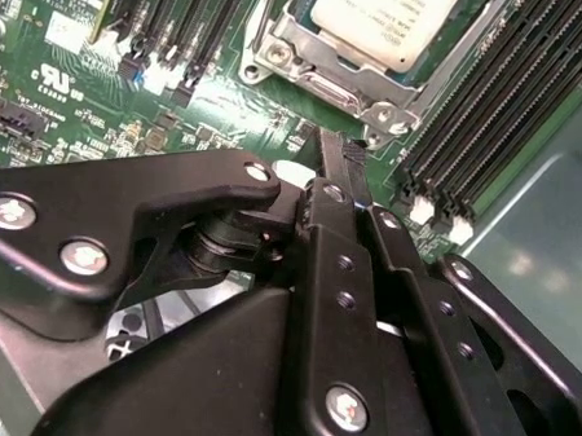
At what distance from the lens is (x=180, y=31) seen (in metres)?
0.182

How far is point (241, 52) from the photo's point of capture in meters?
0.189

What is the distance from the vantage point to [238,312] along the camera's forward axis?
0.265ft

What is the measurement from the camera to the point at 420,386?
8.5 cm

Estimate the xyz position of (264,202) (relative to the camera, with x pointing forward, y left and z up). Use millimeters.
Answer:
(114, 6, 4)

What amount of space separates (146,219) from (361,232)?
0.058m

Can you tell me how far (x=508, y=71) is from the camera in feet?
0.622

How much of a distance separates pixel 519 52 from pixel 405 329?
137 millimetres

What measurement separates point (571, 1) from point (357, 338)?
0.162m

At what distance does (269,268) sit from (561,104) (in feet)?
0.486

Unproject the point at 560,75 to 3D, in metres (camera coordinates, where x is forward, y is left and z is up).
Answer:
(0.191, -0.103, 0.054)

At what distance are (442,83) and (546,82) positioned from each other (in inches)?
1.55

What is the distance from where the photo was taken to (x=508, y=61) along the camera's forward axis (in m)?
0.188

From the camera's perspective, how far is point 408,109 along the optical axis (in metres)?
0.199

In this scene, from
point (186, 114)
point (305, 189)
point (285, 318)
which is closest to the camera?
point (285, 318)

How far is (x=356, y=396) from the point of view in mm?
68

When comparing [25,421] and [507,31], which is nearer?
[25,421]

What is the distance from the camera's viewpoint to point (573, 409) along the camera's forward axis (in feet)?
0.303

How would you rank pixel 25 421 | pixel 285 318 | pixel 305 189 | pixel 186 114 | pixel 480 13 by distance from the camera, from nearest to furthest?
pixel 25 421 → pixel 285 318 → pixel 305 189 → pixel 480 13 → pixel 186 114

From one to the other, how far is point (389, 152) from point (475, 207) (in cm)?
4.7

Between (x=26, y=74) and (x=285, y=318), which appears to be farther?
(x=26, y=74)

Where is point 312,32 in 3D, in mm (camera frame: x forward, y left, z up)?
(178, -8, 66)

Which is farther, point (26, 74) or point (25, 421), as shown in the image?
point (26, 74)
